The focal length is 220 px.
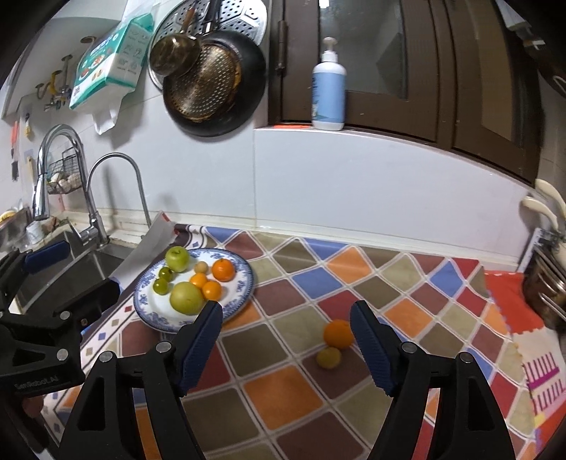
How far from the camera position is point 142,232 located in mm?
525

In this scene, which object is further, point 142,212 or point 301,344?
point 142,212

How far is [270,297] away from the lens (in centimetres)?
34.3

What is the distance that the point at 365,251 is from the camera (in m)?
0.399

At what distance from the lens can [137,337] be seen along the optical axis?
0.804 ft

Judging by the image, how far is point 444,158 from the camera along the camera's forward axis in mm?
305

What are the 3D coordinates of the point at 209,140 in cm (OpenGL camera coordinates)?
(-15.5, 20.8, -38.6)

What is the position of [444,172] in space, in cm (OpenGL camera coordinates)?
(29.9, 13.5, -31.8)

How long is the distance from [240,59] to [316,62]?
0.164 meters

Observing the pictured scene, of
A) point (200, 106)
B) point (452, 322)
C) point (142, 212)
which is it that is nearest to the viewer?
point (452, 322)

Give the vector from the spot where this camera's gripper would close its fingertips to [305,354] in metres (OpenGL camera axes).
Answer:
(0.023, -0.104, -0.122)

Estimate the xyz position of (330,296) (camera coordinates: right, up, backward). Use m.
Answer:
(0.072, -0.086, -0.346)

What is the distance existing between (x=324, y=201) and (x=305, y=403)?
0.337 m

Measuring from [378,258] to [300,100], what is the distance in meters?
0.353

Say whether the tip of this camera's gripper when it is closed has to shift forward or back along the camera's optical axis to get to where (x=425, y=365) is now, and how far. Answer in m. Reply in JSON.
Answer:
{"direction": "back", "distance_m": 0.071}

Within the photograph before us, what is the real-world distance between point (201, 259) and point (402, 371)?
411 millimetres

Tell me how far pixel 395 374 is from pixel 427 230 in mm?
416

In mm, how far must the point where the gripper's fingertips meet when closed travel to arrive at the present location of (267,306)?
207

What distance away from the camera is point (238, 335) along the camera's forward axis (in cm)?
27.4

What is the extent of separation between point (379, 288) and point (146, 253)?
1.540ft

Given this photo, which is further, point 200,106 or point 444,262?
point 444,262

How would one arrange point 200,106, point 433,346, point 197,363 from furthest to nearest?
point 200,106
point 433,346
point 197,363

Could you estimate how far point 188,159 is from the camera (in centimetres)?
41.5

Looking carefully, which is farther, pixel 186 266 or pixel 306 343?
pixel 186 266

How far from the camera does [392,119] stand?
35.3 centimetres

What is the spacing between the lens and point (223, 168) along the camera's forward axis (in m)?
0.411

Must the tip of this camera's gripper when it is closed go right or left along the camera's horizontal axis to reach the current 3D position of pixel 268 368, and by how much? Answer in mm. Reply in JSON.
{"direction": "left", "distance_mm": 23}
